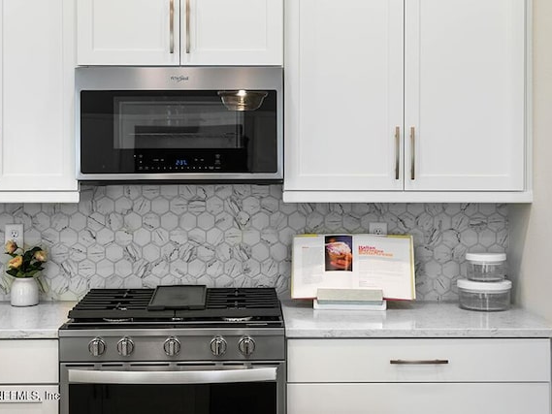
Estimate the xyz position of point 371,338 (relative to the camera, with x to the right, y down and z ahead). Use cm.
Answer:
(33, 45, 238)

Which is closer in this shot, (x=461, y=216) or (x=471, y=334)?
(x=471, y=334)

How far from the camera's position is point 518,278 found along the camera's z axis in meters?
2.82

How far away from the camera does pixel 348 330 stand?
7.77 ft

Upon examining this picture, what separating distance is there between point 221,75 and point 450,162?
93 cm

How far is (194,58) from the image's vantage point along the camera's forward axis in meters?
2.57

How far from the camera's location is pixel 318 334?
2.36 m

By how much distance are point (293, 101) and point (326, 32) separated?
287 mm

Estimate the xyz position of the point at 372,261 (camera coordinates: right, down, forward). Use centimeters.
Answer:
(39, 22, 280)

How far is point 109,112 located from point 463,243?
1567mm

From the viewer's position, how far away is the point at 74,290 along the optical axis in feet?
9.53

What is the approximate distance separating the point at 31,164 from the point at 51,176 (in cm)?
9

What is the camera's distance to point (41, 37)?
2.56m

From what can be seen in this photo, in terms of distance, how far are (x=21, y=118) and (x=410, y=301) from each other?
5.55ft

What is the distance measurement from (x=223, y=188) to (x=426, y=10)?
3.55 feet

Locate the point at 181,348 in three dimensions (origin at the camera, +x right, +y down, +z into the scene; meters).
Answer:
(-0.32, 0.48, 2.32)

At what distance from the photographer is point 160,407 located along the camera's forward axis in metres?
2.29

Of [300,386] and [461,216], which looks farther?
[461,216]

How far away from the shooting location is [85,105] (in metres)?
2.53

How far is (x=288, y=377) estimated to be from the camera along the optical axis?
7.76 ft

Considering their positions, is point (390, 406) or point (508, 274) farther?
point (508, 274)
